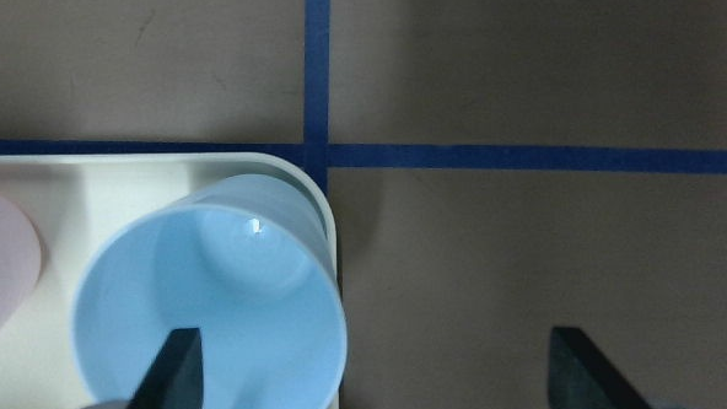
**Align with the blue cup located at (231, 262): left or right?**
left

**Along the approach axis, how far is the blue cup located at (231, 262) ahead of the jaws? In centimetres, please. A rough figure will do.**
~7 centimetres

